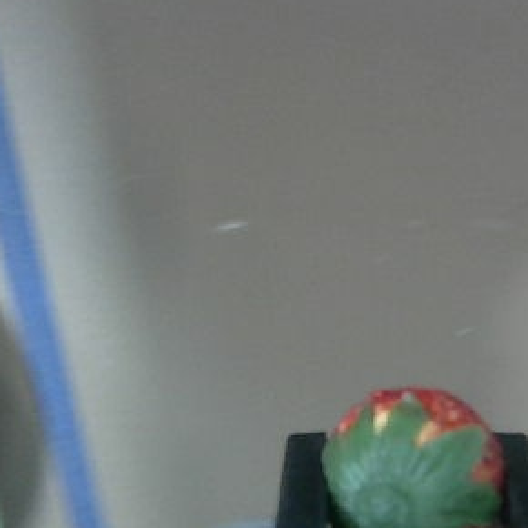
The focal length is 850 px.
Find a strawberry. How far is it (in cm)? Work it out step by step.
Location: (414, 465)
Edges: (328, 489), (501, 489)
Apparent size = 501 − 328 = 173 px
Real size ≈ 2.6 cm
Distance = focal length × real size ÷ apparent size = 850 × 2.6 ÷ 173 = 12.8 cm
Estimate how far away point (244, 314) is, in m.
0.208
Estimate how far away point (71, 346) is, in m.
0.213
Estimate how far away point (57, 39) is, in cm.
17.3
